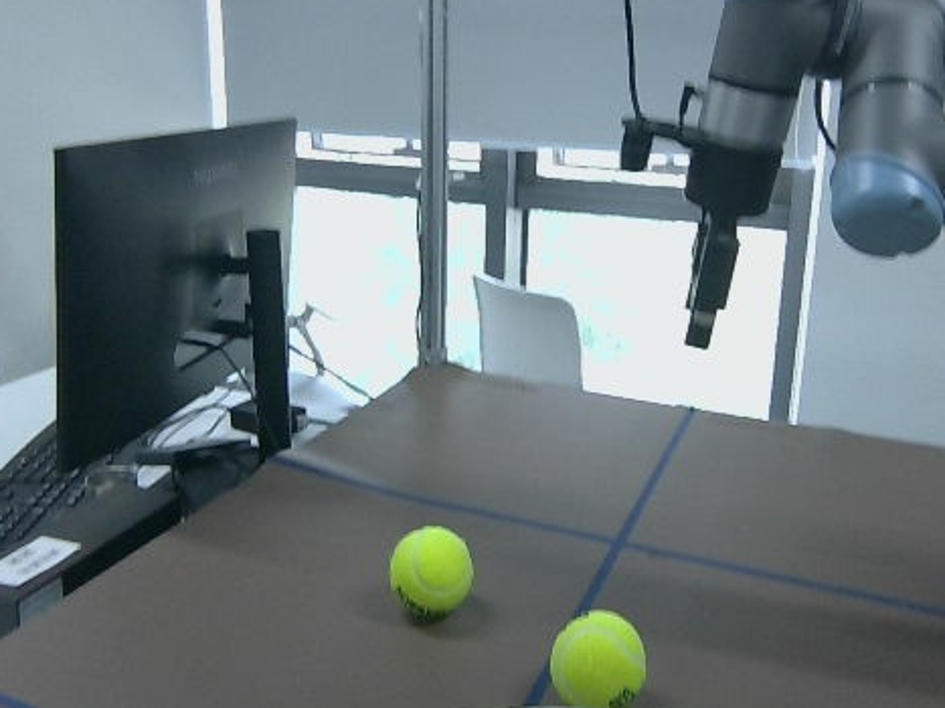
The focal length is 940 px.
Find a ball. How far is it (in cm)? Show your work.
Pixel: (599, 658)
Opposite edges: (551, 659), (644, 659)
Size in pixels = 644 − 551 = 93 px
True size ≈ 6.4 cm
Distance from the camera = focal length × true size ÷ size in pixels = 940 × 6.4 ÷ 93 = 64.7 cm
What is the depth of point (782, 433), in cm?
117.2
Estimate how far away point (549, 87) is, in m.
2.312
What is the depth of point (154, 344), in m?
1.001
